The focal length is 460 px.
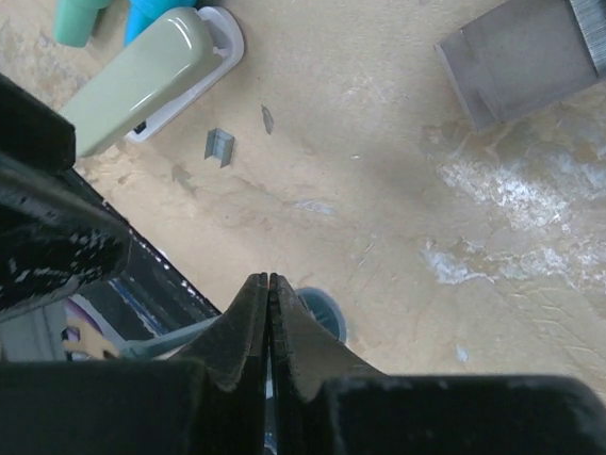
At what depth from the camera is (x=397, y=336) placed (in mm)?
246

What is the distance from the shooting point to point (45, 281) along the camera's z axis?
0.076 m

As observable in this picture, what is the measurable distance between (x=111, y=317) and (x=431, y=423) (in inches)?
15.44

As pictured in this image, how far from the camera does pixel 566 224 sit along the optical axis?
0.183m

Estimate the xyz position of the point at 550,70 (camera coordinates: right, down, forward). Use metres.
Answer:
(0.085, -0.054, 0.164)

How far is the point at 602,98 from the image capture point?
6.38 inches

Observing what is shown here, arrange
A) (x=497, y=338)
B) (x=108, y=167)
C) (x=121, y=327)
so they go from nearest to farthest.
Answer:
(x=497, y=338) < (x=108, y=167) < (x=121, y=327)

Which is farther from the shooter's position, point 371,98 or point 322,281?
point 322,281

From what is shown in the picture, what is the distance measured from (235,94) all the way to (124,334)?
0.242 meters

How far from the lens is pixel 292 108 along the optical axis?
22.4 centimetres

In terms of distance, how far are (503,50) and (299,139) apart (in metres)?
0.097

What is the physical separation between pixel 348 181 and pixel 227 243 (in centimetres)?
9.7

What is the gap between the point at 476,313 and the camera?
21.8 centimetres

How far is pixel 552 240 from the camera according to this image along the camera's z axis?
7.42 inches

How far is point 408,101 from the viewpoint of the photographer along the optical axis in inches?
7.67

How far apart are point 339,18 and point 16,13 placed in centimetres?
24.4

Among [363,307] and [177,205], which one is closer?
[363,307]

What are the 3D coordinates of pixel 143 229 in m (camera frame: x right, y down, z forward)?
(-0.114, 0.001, 0.323)

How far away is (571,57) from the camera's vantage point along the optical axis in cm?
15.9

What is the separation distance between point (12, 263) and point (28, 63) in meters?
0.315

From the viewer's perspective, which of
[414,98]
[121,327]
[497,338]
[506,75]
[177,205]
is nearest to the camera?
[506,75]

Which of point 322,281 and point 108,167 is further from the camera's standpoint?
point 108,167

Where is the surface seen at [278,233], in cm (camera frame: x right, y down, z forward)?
(-1.4, 0.4, 26.0)
